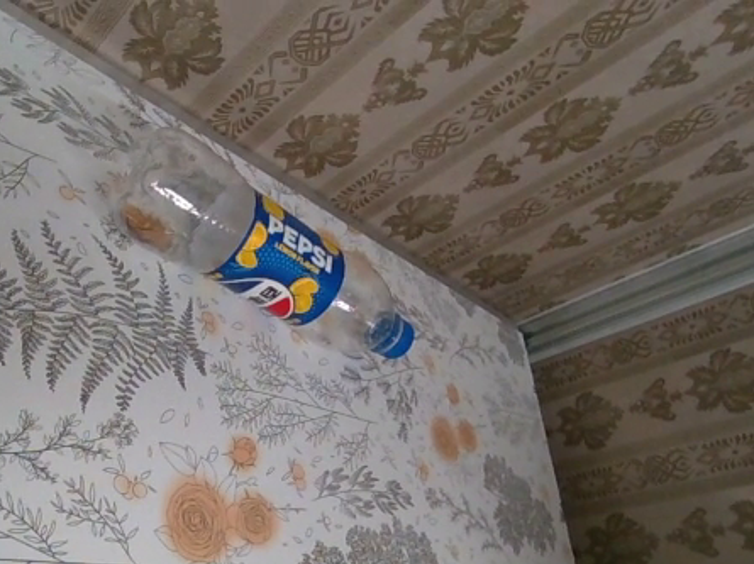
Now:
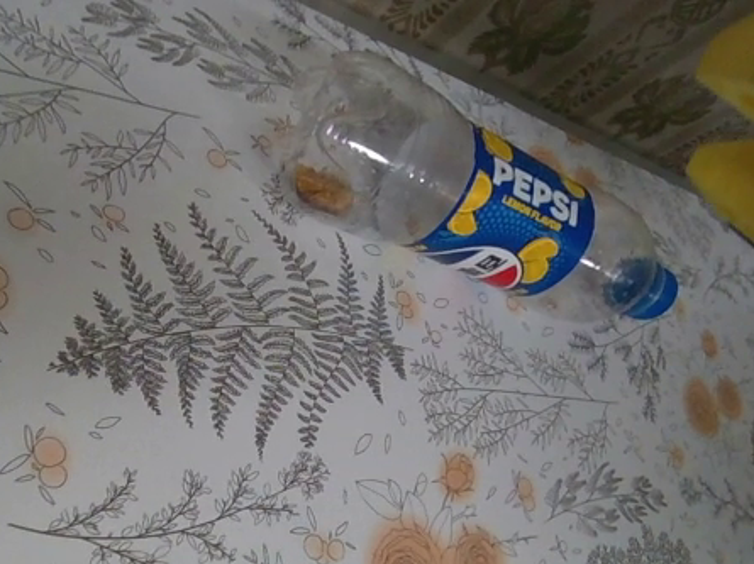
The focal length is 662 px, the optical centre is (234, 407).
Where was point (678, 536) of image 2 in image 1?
[422, 529]
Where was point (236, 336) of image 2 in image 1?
[71, 320]
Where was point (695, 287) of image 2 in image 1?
[444, 351]
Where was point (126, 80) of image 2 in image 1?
[0, 125]
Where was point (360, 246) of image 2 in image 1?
[175, 274]
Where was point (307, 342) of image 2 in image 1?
[127, 335]
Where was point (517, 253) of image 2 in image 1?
[288, 287]
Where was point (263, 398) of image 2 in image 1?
[89, 369]
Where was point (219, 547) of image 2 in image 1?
[44, 471]
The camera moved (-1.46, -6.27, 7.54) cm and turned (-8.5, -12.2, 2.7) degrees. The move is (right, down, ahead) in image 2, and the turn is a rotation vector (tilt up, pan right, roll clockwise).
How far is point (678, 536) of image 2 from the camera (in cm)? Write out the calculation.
Match in image 1: (422, 529)
Lens distortion: small
With the camera's turn undone = (422, 529) rotated by (8.5, 12.2, -2.7) degrees = (586, 422)
Disparity in y = 422 − 536 = -114 px
Pixels from centre = 422 − 407 = 15 px
Depth = (focal length × move down − pixels from centre × move ahead) / disparity = (662 × (-6.27) − 15 × 7.54) / (-114) = (-4150.74 − 113.1) / (-114) = -4263.84 / (-114) = 37.4 cm
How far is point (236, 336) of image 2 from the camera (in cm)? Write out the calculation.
Match in image 1: (71, 320)
Lens distortion: small
With the camera's turn undone = (71, 320) rotated by (8.5, 12.2, -2.7) degrees = (206, 226)
Disparity in y = 226 − 336 = -110 px
Pixels from centre = 226 − 407 = -181 px
Depth = (focal length × move down − pixels from centre × move ahead) / disparity = (662 × (-6.27) − (-181) × 7.54) / (-110) = (-4150.74 − (-1364.74)) / (-110) = -2786 / (-110) = 25.3 cm
